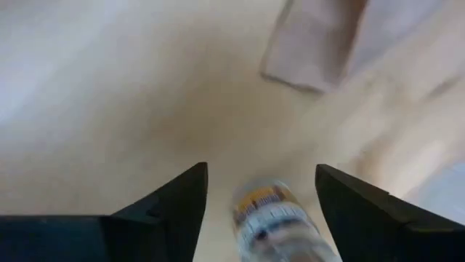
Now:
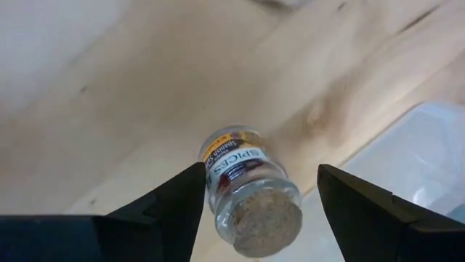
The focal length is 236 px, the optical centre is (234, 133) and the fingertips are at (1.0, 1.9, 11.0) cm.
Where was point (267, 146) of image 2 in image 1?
[300, 205]
